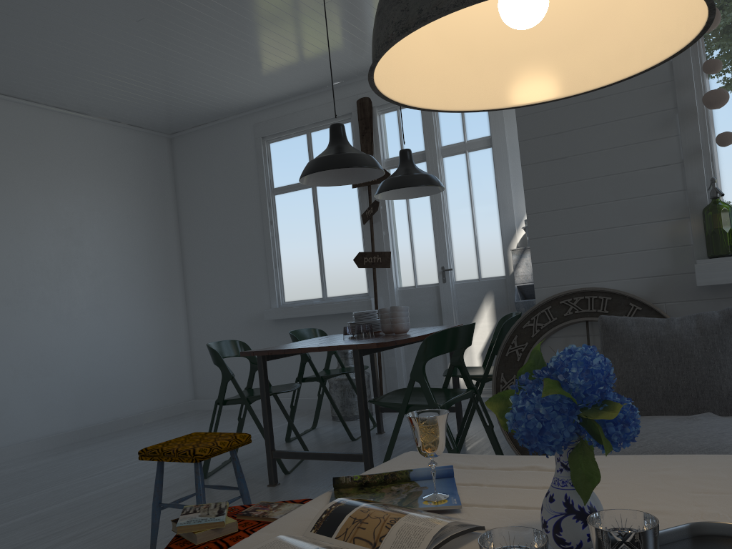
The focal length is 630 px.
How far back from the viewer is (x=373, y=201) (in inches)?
266

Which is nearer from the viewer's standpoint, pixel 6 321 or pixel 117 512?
pixel 117 512

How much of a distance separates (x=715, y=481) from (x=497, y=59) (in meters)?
1.05

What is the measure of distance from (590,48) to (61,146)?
6.95m

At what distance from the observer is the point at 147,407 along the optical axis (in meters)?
7.71

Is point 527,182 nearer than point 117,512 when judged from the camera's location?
Yes

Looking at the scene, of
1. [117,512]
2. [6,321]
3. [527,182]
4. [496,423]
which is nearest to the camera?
[527,182]

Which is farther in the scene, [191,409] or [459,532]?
[191,409]

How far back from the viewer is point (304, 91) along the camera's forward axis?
729 cm

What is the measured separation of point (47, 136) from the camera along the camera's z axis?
691 centimetres

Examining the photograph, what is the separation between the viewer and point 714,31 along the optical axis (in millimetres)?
3358

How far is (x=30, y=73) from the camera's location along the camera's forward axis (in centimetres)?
604

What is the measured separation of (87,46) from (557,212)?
438 centimetres

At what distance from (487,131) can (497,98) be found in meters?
5.15

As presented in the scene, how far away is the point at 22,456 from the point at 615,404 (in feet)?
21.8

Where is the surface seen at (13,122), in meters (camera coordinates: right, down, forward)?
(-3.66, -1.70, 6.58)

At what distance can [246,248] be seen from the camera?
7.89 meters

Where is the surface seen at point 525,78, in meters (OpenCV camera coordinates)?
(0.36, -0.47, 1.44)

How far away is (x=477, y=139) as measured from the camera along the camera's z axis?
6.45 m

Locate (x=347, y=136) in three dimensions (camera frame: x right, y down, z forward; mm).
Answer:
(-207, -1702, 7201)

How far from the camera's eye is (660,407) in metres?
2.83

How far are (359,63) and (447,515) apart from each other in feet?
19.7

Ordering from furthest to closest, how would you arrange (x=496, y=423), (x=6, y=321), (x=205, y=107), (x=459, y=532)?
(x=205, y=107) > (x=6, y=321) > (x=496, y=423) > (x=459, y=532)
